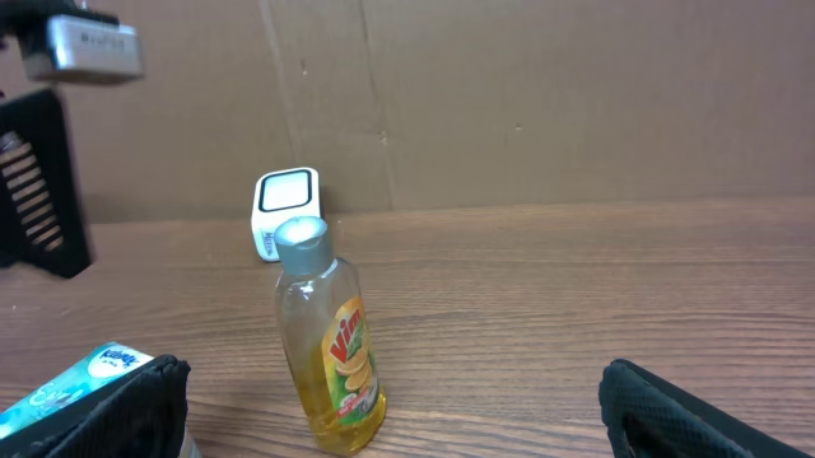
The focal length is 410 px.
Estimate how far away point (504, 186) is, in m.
0.607
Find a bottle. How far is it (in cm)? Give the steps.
Location: (318, 299)
Endpoints: (283, 344), (366, 325)
Size in the image = √((366 - 283)² + (344 - 325)²) = 85 px
Real size ≈ 5.2 cm
Distance from the camera = focal length × real size / size in the image = 410 × 5.2 / 85 = 25.1 cm
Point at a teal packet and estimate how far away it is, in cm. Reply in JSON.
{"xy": [115, 358], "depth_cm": 22.9}
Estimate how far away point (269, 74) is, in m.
0.605
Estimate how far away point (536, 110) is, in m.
0.549
